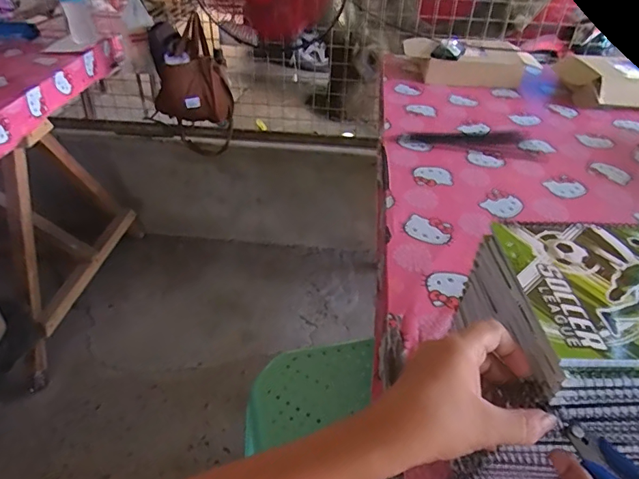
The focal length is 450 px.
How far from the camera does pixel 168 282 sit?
1.825 m

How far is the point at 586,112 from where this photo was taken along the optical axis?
109.3cm

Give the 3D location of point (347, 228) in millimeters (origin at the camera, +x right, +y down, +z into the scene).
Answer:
(118, -48, 1935)

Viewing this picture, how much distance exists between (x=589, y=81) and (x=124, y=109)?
149.8 centimetres

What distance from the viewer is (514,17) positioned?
128.7 centimetres

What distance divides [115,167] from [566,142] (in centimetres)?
158.0

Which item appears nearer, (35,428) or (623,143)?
(623,143)

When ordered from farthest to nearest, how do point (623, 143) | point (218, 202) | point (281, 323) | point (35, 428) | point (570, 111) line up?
point (218, 202)
point (281, 323)
point (35, 428)
point (570, 111)
point (623, 143)

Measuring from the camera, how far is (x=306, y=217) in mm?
1928

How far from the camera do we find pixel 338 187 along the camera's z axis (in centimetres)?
184.0

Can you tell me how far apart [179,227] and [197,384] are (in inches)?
29.65

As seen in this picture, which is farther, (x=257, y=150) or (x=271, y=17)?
(x=257, y=150)

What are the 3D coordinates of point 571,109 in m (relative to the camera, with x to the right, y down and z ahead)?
(0.610, -0.315, 1.097)

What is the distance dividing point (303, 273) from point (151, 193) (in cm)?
71.2

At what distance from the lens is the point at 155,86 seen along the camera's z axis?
1.591 metres

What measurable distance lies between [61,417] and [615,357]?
60.33 inches

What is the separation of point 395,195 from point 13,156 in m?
0.974

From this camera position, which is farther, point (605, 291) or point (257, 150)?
point (257, 150)

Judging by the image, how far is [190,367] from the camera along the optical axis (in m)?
1.527

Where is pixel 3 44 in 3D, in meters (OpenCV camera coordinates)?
(-1.011, -0.623, 1.449)

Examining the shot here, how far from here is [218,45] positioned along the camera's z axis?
1.371 m

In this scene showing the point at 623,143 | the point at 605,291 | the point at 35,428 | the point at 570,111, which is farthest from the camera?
the point at 35,428

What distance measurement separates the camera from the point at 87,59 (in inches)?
50.57
